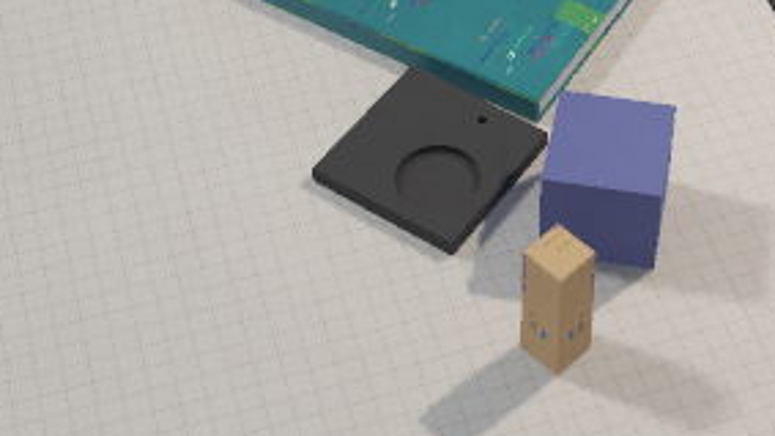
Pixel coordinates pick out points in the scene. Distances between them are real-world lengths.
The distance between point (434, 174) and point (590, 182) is 4 in.
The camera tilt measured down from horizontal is 52°.
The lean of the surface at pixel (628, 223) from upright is 0°.
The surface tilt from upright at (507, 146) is 89°.
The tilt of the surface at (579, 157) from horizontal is 0°.
